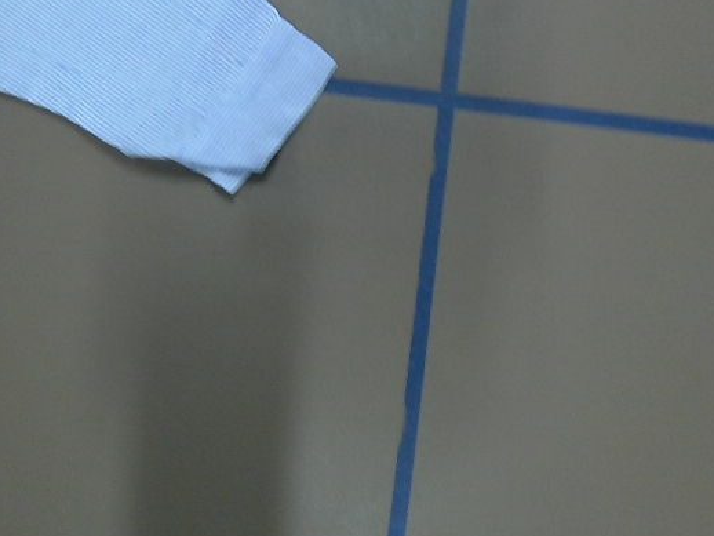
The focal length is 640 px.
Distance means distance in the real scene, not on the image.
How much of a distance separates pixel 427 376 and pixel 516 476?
7.6 cm

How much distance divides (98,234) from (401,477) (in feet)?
0.75

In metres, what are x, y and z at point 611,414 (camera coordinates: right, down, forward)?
(0.149, 0.085, 0.378)

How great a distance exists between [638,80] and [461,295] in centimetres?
17.0

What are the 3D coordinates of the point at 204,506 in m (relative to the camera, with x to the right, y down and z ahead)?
(-0.088, 0.138, 0.372)

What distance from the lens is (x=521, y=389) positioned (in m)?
0.38

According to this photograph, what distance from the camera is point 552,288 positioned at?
38.0 centimetres

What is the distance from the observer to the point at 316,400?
1.232 feet

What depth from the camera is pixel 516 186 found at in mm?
382

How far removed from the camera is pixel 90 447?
14.65 inches

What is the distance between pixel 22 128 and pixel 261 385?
0.692ft

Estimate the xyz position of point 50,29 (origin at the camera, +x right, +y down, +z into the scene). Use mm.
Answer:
(-187, -145, 381)

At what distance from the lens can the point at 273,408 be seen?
375mm

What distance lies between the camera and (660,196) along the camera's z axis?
38.3 cm

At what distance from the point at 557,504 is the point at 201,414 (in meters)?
0.21

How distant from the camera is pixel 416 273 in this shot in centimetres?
37.9

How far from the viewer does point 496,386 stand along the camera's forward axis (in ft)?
1.24

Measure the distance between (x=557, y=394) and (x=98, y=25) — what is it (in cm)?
35.4
